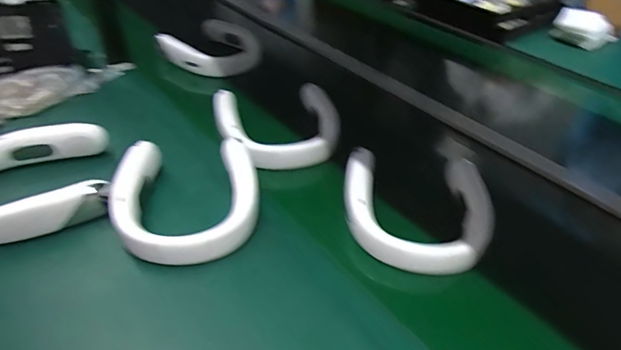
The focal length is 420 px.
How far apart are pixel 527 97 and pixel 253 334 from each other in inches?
61.55

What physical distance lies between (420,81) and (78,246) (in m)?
1.539

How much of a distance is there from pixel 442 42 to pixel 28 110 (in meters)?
1.328

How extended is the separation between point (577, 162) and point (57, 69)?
159.2 centimetres

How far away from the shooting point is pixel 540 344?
478 mm

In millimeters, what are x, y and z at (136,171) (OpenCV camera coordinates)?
(-227, -4, 541)

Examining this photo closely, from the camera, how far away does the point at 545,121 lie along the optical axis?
1642 millimetres

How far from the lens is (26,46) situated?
78.3cm

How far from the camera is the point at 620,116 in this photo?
45.25 inches

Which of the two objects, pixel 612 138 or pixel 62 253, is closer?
pixel 62 253

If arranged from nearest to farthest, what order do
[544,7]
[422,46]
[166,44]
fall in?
1. [166,44]
2. [544,7]
3. [422,46]

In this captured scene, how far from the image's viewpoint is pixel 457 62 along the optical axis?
1610mm

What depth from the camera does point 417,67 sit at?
1.708 m

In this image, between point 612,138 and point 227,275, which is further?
point 612,138

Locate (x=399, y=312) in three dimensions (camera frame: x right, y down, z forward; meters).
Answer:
(0.114, 0.176, 0.530)

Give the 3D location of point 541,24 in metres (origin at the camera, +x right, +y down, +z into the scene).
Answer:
(0.665, -0.434, 1.197)

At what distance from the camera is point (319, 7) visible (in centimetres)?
152.7

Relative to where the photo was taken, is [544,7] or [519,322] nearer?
[519,322]

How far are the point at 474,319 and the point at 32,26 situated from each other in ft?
2.892

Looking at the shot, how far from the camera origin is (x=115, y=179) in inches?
20.97

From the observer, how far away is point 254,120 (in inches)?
31.45

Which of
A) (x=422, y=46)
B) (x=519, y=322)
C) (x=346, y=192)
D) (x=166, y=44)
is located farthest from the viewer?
(x=422, y=46)

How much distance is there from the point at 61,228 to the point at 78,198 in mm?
47
